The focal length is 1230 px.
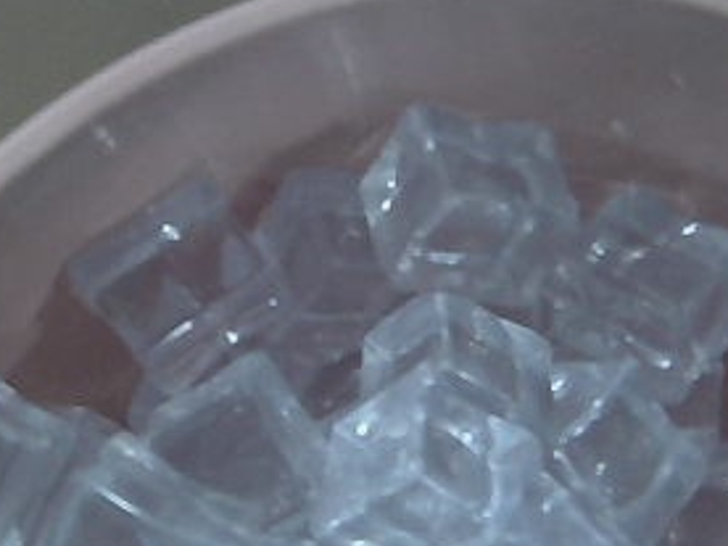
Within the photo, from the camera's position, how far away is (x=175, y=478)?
0.529ft

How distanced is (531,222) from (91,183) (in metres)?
0.067

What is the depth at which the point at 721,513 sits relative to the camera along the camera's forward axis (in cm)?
20.5

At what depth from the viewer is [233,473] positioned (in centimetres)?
16.8

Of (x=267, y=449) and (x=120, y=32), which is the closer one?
(x=267, y=449)

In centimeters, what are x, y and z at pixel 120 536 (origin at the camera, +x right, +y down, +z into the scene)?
(-3.2, 3.4, 15.7)

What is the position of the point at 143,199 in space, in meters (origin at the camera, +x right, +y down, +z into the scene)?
(-0.033, -0.011, 0.184)

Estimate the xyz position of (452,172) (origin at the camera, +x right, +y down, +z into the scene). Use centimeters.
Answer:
(1.2, -1.4, 17.3)

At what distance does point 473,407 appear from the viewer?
0.558ft

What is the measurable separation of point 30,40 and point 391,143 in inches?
3.14

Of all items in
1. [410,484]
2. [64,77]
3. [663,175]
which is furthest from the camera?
[64,77]

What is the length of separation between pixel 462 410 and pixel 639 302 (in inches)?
1.47

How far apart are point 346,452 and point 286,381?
0.016 m

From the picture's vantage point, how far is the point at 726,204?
192 millimetres

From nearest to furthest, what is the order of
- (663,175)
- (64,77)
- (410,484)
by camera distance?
(410,484)
(663,175)
(64,77)

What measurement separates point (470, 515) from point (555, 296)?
0.123 feet

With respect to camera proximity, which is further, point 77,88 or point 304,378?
point 77,88

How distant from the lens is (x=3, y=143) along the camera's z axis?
212mm

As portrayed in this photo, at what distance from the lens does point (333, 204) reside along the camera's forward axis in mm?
180

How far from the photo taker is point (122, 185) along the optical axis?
0.186 meters

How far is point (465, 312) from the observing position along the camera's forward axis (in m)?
0.177

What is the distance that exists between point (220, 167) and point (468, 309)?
0.141ft

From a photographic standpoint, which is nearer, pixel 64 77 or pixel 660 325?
pixel 660 325
